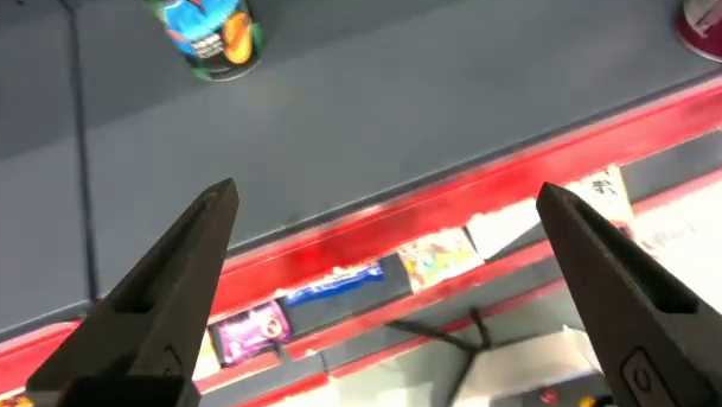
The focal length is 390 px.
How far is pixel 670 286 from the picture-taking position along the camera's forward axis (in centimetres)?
8.4

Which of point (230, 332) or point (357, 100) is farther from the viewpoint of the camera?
point (230, 332)

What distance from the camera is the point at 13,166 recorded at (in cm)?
28.3

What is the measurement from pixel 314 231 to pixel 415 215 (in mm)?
66

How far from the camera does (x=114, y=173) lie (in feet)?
0.891

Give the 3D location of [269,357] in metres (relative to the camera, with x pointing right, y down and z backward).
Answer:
(-0.146, 0.246, -0.610)

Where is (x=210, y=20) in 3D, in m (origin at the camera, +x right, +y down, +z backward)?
(-0.098, -0.119, -0.253)

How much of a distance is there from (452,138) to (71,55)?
1.053 ft

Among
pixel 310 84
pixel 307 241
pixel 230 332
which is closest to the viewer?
pixel 307 241

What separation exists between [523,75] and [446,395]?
975 mm

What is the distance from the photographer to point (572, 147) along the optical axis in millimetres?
255

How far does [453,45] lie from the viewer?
29.2 cm

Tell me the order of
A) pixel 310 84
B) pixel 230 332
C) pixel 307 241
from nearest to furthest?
pixel 307 241
pixel 310 84
pixel 230 332

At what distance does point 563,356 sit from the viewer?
2.994 ft

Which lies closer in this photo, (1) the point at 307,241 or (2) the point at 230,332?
(1) the point at 307,241

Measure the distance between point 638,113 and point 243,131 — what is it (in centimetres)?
26.9

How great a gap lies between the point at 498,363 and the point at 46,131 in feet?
3.318

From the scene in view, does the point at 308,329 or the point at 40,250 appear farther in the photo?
the point at 308,329

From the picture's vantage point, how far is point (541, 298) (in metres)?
1.083

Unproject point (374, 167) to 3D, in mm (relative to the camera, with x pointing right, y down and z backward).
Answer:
(8, -23, -254)

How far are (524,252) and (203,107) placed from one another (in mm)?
551

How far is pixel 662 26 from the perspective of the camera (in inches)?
11.17

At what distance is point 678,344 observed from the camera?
0.232 ft
